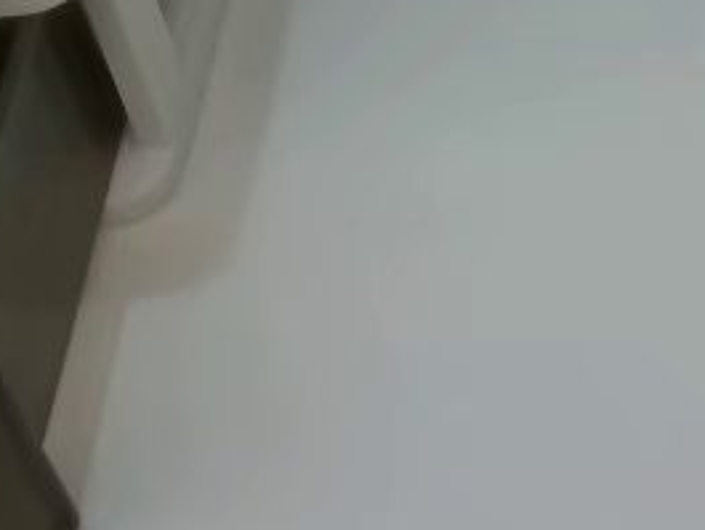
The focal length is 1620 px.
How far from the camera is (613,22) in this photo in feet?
1.726

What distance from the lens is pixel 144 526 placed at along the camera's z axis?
17.35 inches

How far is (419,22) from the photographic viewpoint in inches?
21.34

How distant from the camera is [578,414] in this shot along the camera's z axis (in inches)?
17.17

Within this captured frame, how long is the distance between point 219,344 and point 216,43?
125mm

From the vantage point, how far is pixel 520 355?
1.481 feet

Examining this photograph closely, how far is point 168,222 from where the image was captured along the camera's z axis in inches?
19.88

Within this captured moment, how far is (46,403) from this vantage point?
471 mm

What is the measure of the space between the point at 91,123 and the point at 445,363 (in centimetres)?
13.4

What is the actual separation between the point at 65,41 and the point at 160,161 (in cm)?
5.3

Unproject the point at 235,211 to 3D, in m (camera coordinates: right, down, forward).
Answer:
(-0.036, -0.016, 0.503)

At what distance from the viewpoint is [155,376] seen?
0.470 meters

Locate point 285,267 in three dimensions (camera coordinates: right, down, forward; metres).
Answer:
(-0.020, 0.001, 0.486)

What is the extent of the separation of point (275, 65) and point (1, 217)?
13.1 cm

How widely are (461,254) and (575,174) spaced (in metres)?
0.045

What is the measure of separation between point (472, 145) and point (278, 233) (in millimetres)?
66

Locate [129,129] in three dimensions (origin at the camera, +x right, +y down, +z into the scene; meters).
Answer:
(-0.069, -0.042, 0.510)

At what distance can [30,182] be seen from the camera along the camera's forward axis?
0.460m
